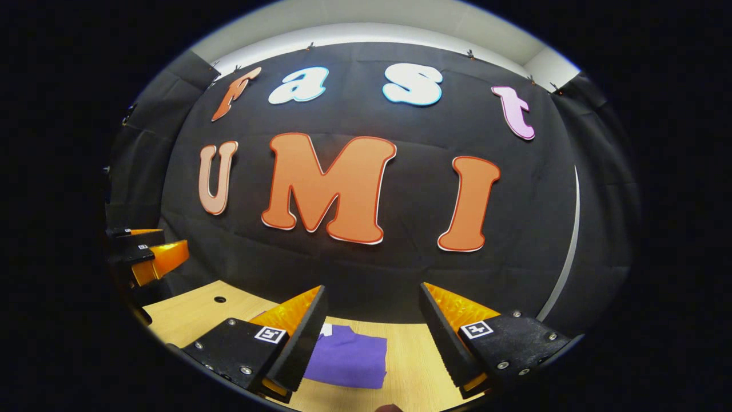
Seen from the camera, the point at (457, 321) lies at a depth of 0.076 m.
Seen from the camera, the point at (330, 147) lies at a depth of 0.180 m.
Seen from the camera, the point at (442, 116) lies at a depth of 0.176 m.
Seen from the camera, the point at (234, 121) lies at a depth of 0.198 m.
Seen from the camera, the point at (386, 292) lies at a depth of 0.212 m.
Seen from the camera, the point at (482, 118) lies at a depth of 0.171 m.
